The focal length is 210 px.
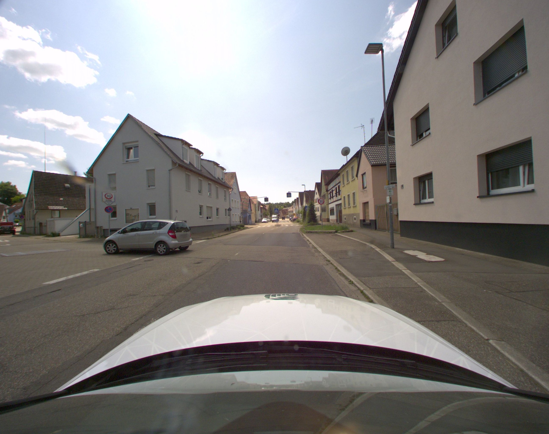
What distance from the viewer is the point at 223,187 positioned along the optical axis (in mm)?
31374

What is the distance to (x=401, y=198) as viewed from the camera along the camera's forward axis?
36.2ft

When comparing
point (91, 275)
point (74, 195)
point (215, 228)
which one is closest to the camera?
point (91, 275)

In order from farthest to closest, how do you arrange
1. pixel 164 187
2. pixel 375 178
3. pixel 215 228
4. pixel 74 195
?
pixel 74 195
pixel 215 228
pixel 164 187
pixel 375 178

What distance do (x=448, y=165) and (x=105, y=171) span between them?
85.0 ft

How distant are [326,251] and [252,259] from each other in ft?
10.9

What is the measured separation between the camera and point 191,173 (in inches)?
848

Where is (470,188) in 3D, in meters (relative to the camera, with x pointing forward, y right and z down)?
(6.56, 6.14, -0.88)

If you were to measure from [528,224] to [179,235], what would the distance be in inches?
446

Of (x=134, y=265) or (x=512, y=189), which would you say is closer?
(x=512, y=189)

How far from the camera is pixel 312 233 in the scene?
1801cm

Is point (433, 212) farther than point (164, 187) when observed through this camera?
No

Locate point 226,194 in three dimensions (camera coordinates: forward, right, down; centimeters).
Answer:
(3263, -815, -332)

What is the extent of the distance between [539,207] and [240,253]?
8.79 meters

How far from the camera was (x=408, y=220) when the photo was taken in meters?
10.5

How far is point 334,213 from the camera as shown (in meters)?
33.3

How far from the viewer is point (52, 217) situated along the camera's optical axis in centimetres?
3015

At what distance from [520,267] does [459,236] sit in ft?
8.65

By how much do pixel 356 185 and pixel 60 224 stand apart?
35.2 metres

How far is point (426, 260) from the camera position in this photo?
19.3 feet

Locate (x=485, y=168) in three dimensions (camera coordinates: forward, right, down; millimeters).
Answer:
(6259, 6326, -1421)

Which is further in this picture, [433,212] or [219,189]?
[219,189]

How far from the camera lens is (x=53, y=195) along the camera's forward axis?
31.1 m
